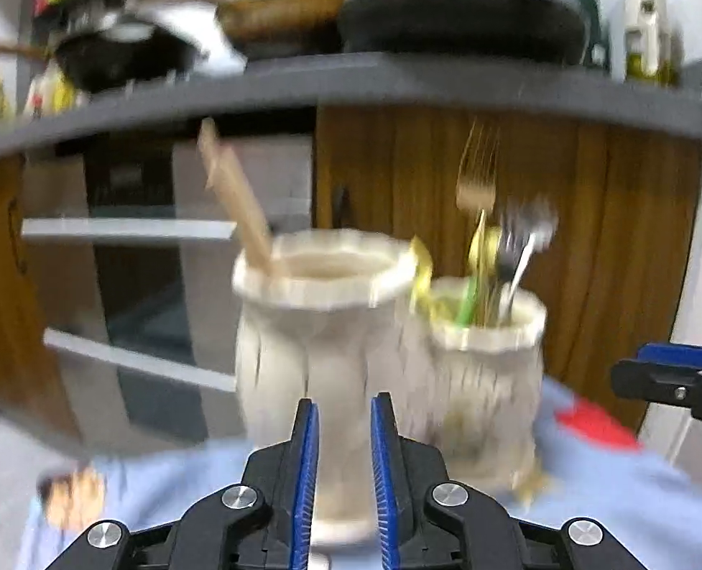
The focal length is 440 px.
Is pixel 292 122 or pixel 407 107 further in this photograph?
pixel 292 122

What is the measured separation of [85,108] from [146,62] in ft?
1.286

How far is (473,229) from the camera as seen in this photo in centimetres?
46.2

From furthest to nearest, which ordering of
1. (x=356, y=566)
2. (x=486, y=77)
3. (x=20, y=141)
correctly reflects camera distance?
(x=20, y=141), (x=486, y=77), (x=356, y=566)

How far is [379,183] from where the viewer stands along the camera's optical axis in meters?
0.476

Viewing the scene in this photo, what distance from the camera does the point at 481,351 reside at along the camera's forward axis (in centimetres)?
20.7

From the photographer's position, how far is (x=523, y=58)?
378 millimetres

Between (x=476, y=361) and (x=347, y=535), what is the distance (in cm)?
11.1

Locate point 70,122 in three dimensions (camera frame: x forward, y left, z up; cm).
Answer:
(53.7, 42.1, 25.0)

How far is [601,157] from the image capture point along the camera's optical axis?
1.295 feet

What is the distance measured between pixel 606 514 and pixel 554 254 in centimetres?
29.0

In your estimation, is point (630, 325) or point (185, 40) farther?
point (185, 40)

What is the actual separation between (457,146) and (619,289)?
9.37 inches

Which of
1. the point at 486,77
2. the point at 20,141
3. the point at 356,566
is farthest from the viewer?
the point at 20,141

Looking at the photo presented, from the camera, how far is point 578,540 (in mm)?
61

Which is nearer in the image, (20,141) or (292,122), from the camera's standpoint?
(292,122)

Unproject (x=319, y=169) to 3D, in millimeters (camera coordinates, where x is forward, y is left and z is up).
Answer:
(489, 35, 130)

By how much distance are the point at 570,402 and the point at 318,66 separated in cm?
40.8

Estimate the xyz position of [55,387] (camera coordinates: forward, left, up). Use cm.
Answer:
(79.7, 64.9, -21.8)

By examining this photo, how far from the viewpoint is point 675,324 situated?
410mm

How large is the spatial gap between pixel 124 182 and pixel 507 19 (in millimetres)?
537

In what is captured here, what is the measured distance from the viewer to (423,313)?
0.245 metres

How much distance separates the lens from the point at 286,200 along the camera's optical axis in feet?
1.679
